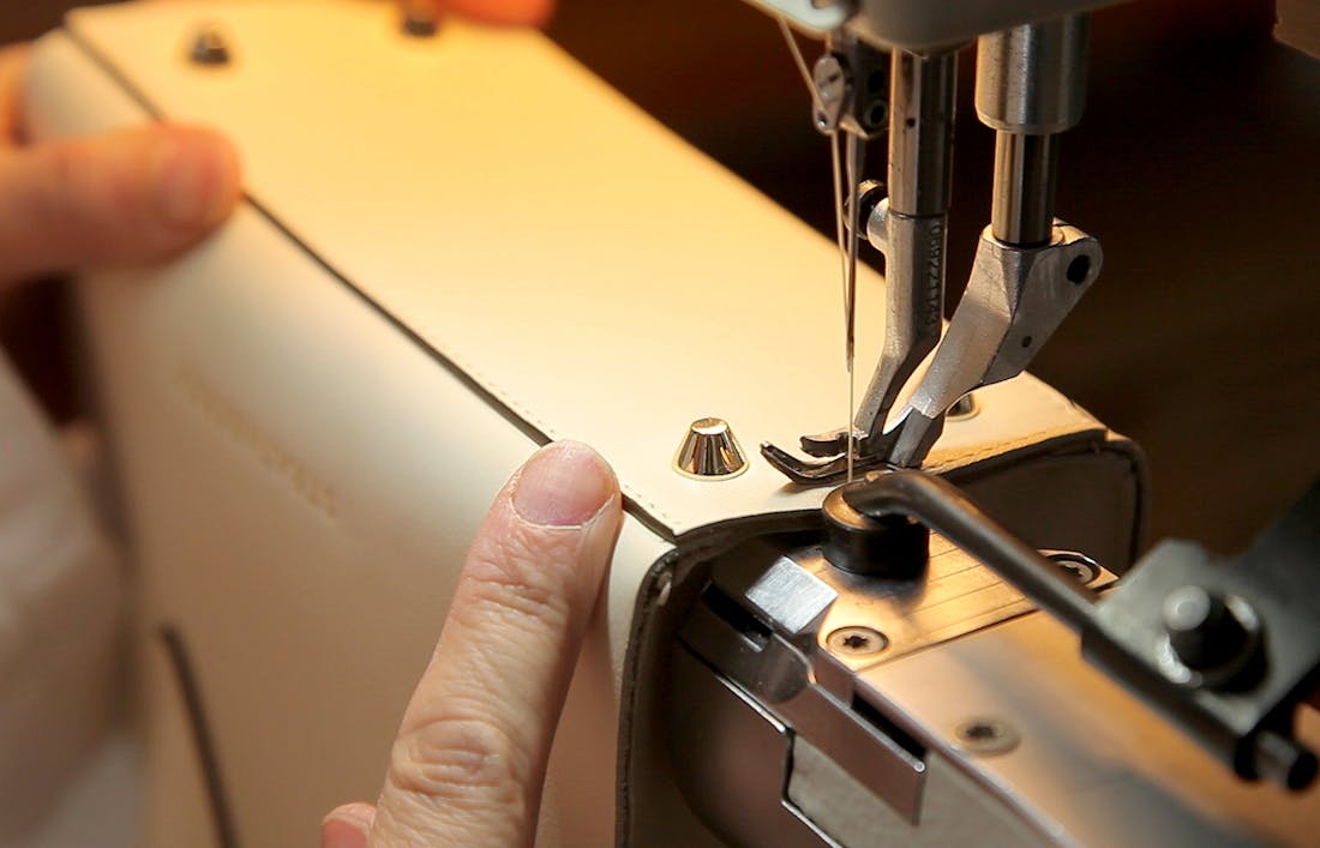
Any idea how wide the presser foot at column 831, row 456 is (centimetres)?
0.6
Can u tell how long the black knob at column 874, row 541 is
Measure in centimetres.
1.3
